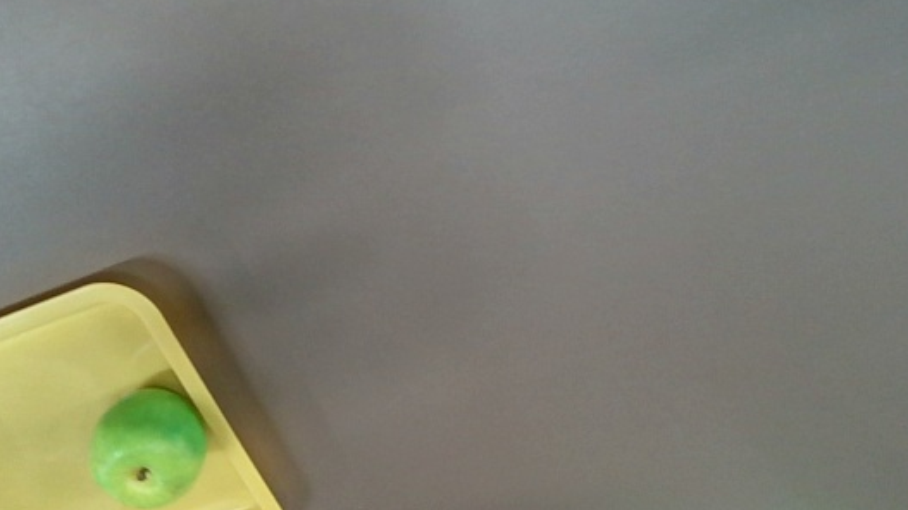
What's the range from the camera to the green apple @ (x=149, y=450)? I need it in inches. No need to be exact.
18 in
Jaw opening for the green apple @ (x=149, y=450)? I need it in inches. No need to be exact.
3 in
